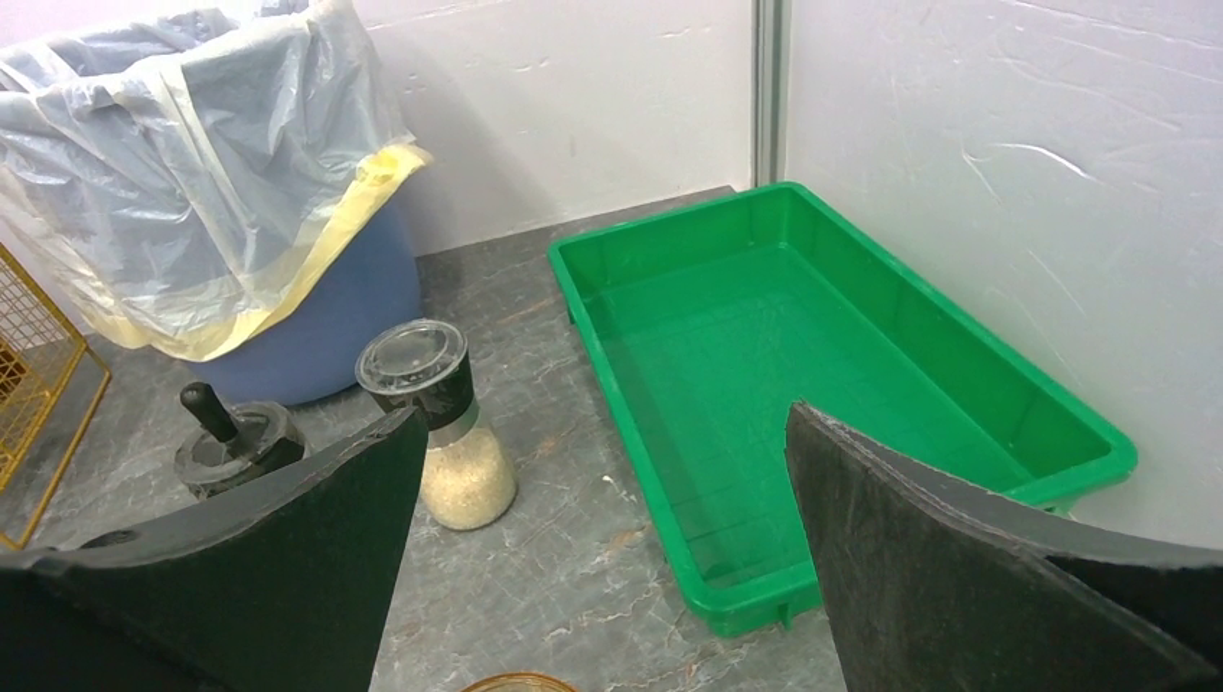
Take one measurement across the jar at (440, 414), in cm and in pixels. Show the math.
True size ≈ 14.0 cm
Edges: (394, 328), (497, 518)
Size in the image = sqrt((497 - 394)^2 + (518 - 328)^2) = 216 px
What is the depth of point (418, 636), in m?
0.358
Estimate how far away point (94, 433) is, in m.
0.543
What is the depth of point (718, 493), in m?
0.404
